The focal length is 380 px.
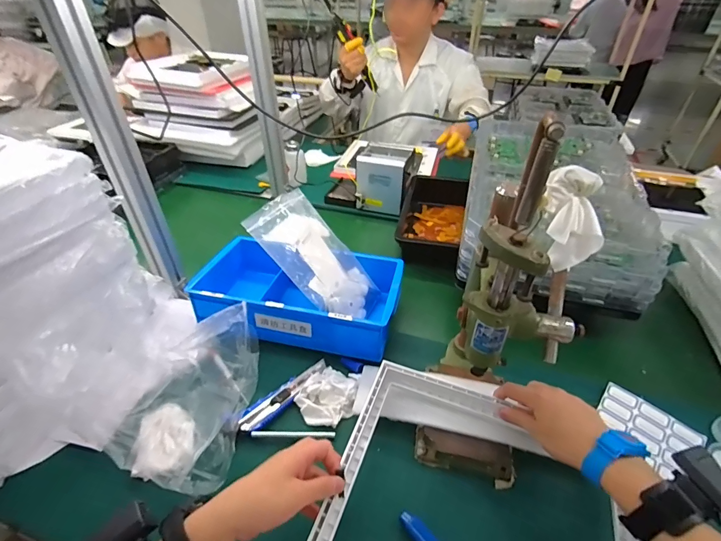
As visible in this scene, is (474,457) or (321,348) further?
(321,348)

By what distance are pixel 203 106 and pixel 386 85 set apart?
64.7 centimetres

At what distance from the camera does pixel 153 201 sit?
67.0cm

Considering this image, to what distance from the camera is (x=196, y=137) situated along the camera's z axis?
1081mm

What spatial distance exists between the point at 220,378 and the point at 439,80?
1.19 meters

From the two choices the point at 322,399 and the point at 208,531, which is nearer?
the point at 208,531

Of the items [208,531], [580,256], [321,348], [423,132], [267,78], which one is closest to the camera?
[208,531]

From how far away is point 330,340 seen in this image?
62.6 cm

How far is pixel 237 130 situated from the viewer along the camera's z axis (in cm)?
111.4

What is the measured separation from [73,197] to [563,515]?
2.406ft

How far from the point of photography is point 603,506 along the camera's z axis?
436 millimetres

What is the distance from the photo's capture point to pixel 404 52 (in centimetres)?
129.5

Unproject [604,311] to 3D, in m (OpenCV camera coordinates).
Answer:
(0.398, 0.068, 0.619)

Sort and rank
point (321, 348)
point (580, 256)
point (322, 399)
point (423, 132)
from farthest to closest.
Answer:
point (423, 132) > point (321, 348) > point (322, 399) > point (580, 256)

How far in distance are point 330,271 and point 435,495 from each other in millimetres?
374

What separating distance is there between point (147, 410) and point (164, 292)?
22.2cm

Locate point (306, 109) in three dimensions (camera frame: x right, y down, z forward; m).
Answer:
(-0.224, -0.669, 1.577)

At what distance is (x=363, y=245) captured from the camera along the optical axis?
1043 mm

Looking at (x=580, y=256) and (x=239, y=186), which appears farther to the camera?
(x=239, y=186)

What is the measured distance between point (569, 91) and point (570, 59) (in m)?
1.01

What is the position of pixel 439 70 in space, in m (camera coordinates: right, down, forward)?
(0.270, -0.682, 1.293)

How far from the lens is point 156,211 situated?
0.68 meters

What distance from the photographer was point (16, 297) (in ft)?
1.55
